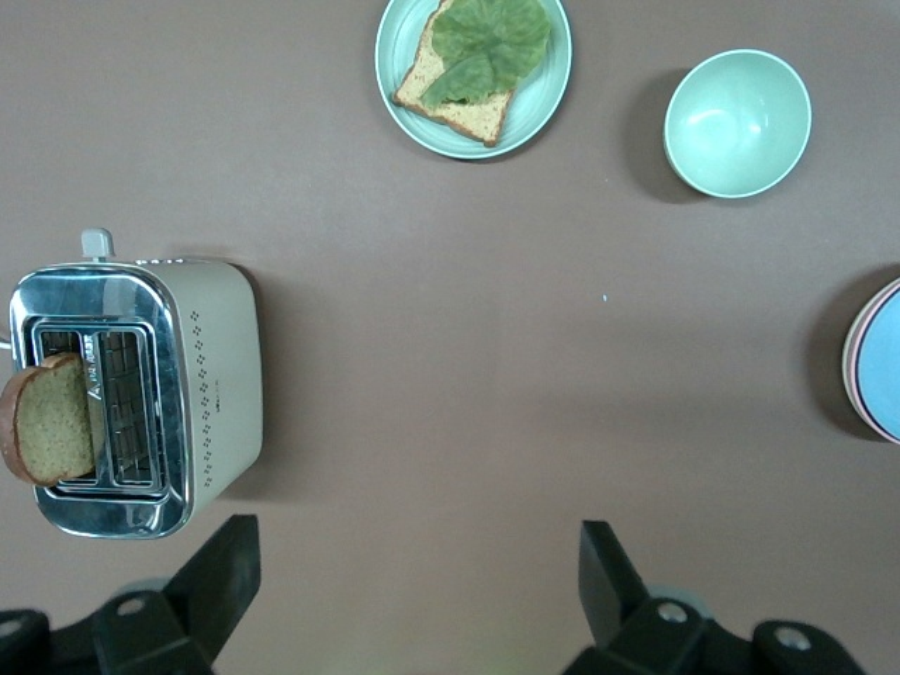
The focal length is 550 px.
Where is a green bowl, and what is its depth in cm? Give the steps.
Location: (738, 116)
Opposite edges: (737, 49), (737, 197)
Size in the image = 197 - 49 = 148 px
Actual size ≈ 13.6 cm
Distance = focal length · actual size / size in the image = 550 · 13.6 / 148 = 50.5 cm
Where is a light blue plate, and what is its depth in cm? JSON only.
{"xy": [539, 94], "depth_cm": 55.8}
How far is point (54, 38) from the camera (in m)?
0.591
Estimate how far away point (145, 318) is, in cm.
45.6
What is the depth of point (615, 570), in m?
0.122
